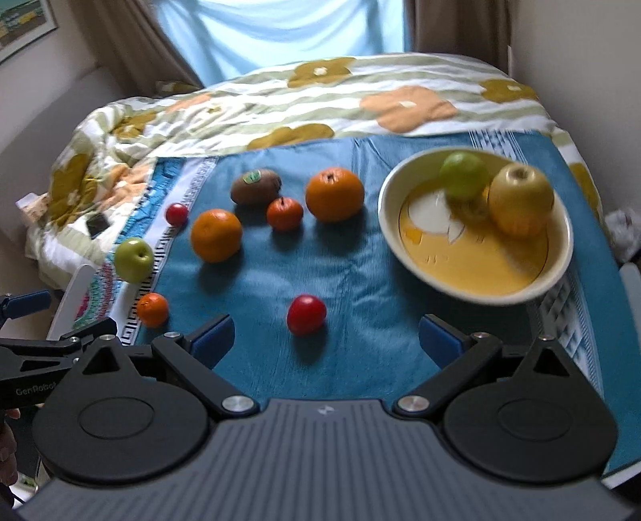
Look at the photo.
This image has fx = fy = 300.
Between the green apple at pixel (134, 259) and the flowered quilt at pixel (321, 100), which is further from where the shot was taken? The flowered quilt is more distant.
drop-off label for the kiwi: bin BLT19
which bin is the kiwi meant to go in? the kiwi goes in bin BLT19.
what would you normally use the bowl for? it's normally used for holding or serving food.
Camera distance of the point at (554, 93) in centimetres? Estimated at 79.0 cm.
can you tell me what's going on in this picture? a robot with dark gripper arms is facing a blue cloth with various fruits and a round dish on it, with a flowery bedspread and a curtained window behind.
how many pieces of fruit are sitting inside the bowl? there are two pieces of fruit in the bowl.
